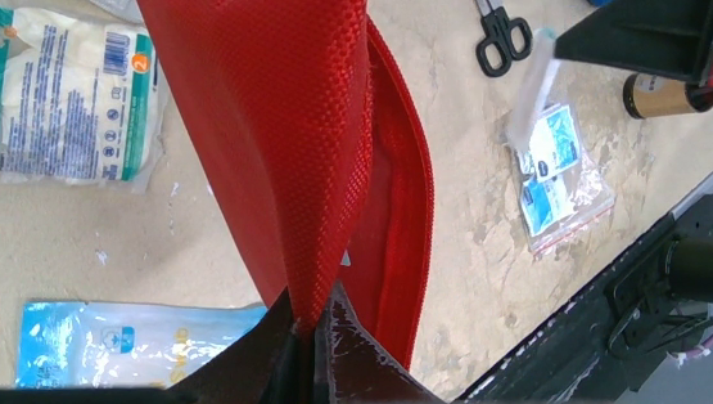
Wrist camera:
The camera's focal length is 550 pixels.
<question>The spot at 360,272 and the spot at 496,106: distance? Give it in meters. Return JSON.</question>
<answer>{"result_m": 0.305}</answer>
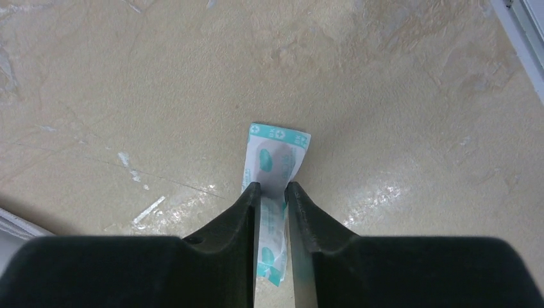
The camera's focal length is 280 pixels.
<question>The spot at 387,185 and the spot at 482,133: distance? Give it in meters. Return JSON.</question>
<answer>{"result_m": 0.056}</answer>
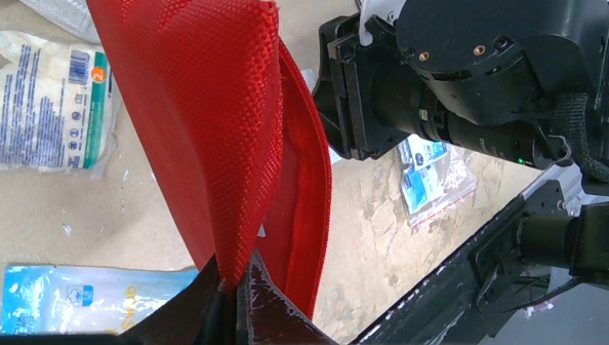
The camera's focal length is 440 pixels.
<question>The spot at 22,270 and the spot at 599,240: distance? Give it in meters. Return JSON.</question>
<answer>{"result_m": 0.526}</answer>
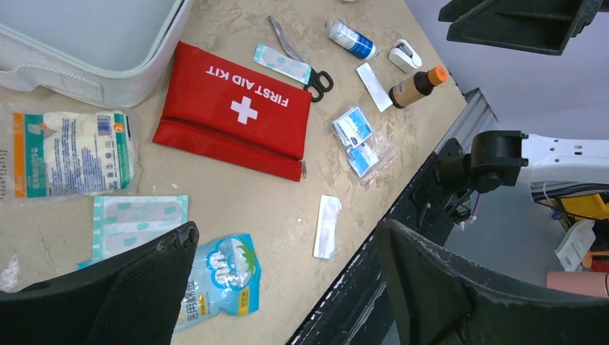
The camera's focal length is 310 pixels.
<question>The spot at 425,44 and the spot at 398,292: distance? Give it in meters. Return JSON.</question>
<answer>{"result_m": 0.684}</answer>
